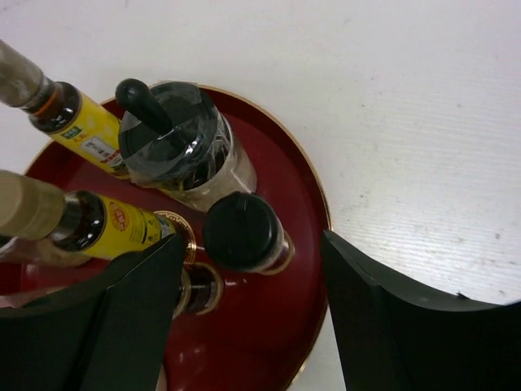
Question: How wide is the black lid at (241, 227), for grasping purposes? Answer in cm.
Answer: 3.9 cm

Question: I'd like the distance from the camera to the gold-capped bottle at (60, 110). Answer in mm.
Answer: 200 mm

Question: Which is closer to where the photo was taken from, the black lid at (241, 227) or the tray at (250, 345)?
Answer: the black lid

